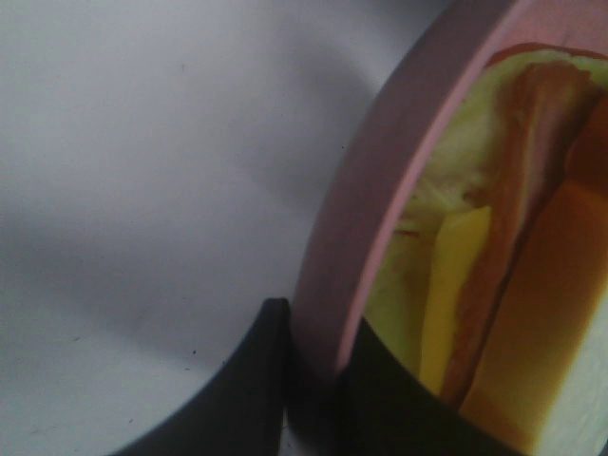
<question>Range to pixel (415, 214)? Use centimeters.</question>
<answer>In this image, the depth of pixel (415, 214) is roughly 11.8 cm.</answer>
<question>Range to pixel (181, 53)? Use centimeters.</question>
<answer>In this image, the depth of pixel (181, 53) is roughly 23.0 cm.</answer>
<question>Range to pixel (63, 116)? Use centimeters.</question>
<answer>In this image, the depth of pixel (63, 116) is roughly 21.2 cm.</answer>
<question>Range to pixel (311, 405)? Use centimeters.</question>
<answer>In this image, the depth of pixel (311, 405) is roughly 8.9 cm.</answer>
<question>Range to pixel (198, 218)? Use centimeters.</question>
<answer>In this image, the depth of pixel (198, 218) is roughly 26.9 cm.</answer>
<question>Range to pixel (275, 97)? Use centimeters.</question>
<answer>In this image, the depth of pixel (275, 97) is roughly 26.7 cm.</answer>
